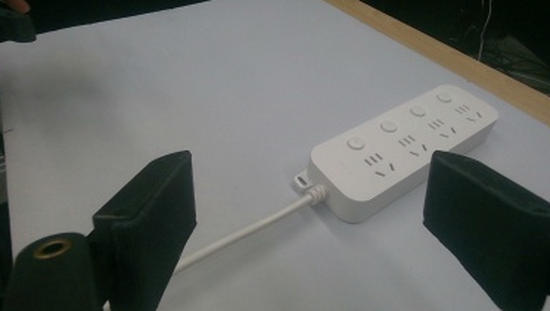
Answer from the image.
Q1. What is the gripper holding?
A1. Nothing

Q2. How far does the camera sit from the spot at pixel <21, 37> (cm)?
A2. 24.8

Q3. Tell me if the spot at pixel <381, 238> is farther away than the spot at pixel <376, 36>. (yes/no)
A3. No.

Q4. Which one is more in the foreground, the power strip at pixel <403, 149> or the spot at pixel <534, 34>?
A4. power strip at pixel <403, 149>

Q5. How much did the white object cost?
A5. I can't tell its price from the photo.

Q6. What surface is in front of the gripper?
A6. A pale tabletop with a wooden edge

